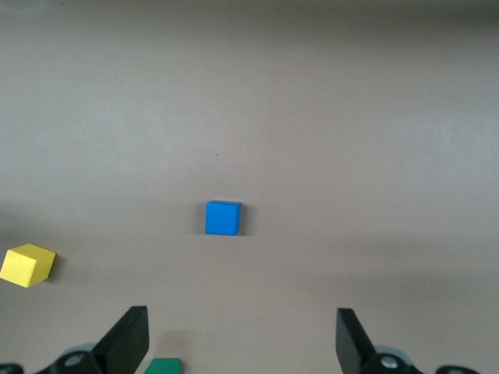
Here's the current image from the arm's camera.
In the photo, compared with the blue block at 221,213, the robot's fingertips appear lower.
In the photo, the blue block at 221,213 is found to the left of the gripper.
